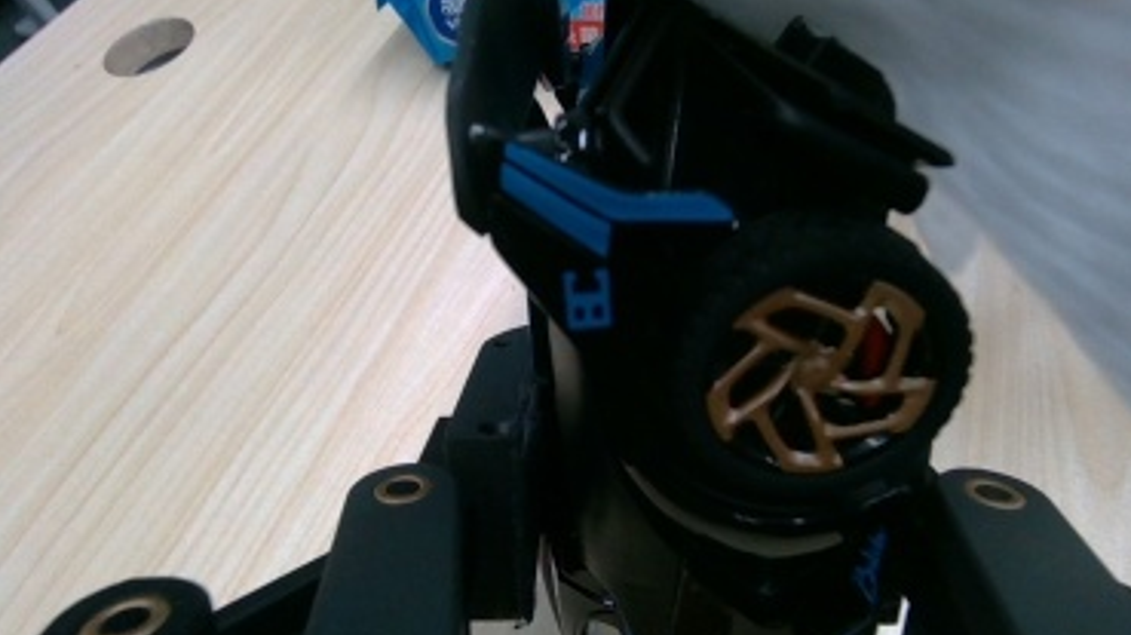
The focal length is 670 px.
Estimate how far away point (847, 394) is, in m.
0.066
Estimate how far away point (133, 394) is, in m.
0.234
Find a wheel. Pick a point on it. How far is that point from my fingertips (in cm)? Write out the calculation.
Where the fingertips would meet: pixel (654, 379), depth ≈ 11.4 cm
Wheel: pixel (819, 354), depth ≈ 6.3 cm
Ahead = object depth - fingertip depth = 6.3 - 11.4 = -5.1 cm
Right of the fingertips ≈ 1.1 cm
Down from the fingertips ≈ -0.6 cm
Total distance = sqrt(ahead^2 + right^2 + down^2) = sqrt((-5.1)^2 + 1.1^2 + (-0.6)^2) = 5.3 cm
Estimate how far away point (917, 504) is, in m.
0.072
